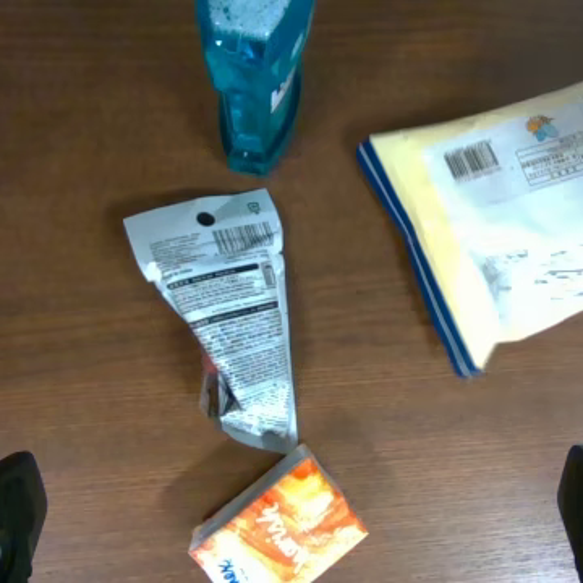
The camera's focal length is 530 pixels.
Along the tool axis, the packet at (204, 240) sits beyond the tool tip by 18.0 centimetres.
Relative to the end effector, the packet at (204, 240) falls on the left.
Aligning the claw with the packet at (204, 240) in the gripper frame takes 5.1 centimetres to the left and 2.2 centimetres down.
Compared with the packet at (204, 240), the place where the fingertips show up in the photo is lower.
